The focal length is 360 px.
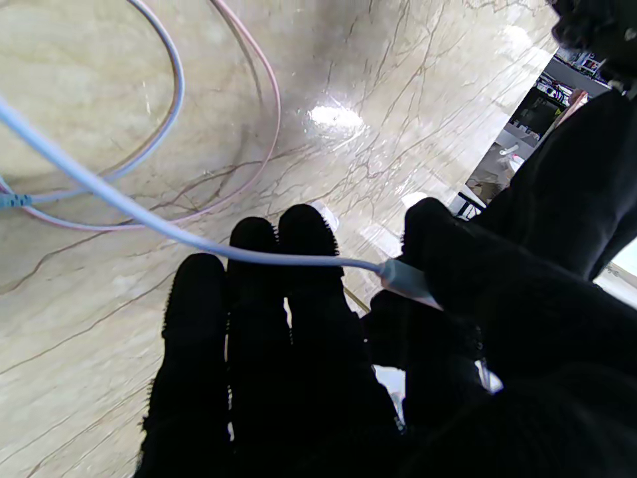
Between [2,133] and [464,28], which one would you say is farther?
[464,28]

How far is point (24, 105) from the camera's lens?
12.9 centimetres

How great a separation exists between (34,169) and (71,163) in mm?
12

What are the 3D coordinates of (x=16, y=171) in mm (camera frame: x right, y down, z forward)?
(-110, -25, 141)

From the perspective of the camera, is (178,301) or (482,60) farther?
(482,60)

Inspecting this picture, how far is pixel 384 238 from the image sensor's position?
579 millimetres

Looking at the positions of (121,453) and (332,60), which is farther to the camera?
(121,453)

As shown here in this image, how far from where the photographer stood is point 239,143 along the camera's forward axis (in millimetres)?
213

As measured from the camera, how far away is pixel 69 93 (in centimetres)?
13.6

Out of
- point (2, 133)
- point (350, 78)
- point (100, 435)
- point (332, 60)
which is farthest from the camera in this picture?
point (100, 435)

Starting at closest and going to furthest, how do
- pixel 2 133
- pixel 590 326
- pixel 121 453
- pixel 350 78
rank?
pixel 590 326
pixel 2 133
pixel 350 78
pixel 121 453

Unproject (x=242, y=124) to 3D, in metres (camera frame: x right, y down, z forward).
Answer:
(-0.041, -0.063, 0.204)

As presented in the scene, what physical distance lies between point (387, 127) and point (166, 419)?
305mm

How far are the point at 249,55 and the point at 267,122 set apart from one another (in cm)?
4.3

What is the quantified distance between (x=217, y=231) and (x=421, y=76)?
0.22 metres

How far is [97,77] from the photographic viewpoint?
0.457 ft

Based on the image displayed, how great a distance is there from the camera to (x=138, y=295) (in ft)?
0.77

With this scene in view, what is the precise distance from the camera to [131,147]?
167 mm

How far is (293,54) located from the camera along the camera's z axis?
19.9cm

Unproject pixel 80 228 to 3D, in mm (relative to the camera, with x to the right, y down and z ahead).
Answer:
(-109, -5, 176)

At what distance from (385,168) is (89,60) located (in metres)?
0.30

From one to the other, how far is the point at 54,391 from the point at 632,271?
263.4 cm

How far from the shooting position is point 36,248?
6.57 inches
